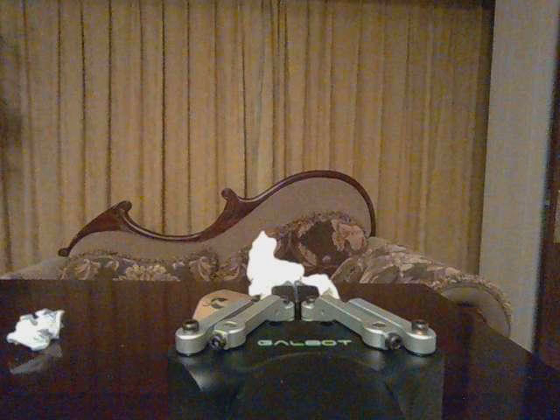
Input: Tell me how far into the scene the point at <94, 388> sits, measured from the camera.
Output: ~1.1 ft
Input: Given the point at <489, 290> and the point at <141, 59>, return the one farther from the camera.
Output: the point at <141, 59>
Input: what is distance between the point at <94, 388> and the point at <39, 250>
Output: ~8.1 ft
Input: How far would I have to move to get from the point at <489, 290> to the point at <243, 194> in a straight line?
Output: ~5.3 ft
